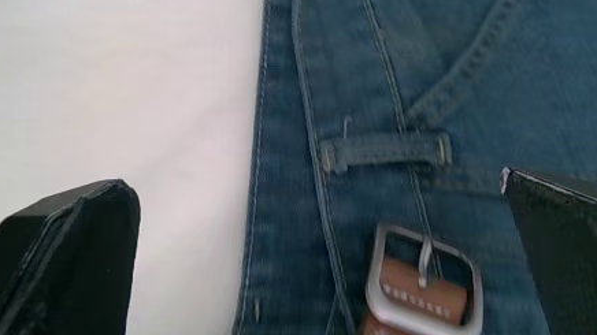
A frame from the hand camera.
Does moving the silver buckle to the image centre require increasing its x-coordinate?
no
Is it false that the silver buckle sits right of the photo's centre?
no
